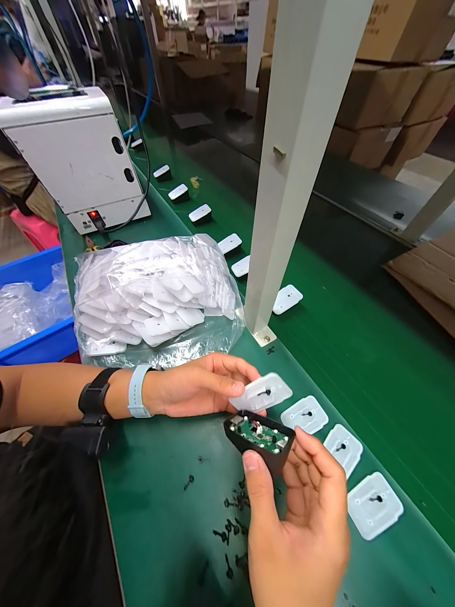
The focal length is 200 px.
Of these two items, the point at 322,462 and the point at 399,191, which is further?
the point at 399,191

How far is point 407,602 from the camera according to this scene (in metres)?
0.209

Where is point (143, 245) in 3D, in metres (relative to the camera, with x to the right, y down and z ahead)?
(-0.176, -0.121, 0.410)

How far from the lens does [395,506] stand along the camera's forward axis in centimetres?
25.2

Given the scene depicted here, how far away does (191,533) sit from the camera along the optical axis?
0.799 feet

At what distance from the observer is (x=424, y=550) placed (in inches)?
9.08

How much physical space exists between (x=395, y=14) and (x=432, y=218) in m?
0.950

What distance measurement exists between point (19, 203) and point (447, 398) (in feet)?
5.630

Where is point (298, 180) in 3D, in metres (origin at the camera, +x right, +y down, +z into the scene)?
(0.062, -0.107, 0.171)

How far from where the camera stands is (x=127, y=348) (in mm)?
379

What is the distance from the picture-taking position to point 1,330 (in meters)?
0.583

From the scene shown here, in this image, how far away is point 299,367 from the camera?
0.356 meters

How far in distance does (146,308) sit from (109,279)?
0.081m

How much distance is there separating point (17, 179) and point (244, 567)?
4.911ft

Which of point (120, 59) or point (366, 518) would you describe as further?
point (120, 59)

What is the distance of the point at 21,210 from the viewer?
103.1 cm

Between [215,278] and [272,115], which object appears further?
[215,278]

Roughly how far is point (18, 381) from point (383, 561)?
52.4 centimetres

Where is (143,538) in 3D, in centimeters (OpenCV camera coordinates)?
(-10.2, 28.5, 23.9)

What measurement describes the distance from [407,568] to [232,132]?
1606 millimetres

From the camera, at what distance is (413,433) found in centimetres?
30.3

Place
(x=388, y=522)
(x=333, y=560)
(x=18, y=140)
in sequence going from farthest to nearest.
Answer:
1. (x=18, y=140)
2. (x=388, y=522)
3. (x=333, y=560)

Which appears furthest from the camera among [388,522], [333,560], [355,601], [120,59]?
[120,59]
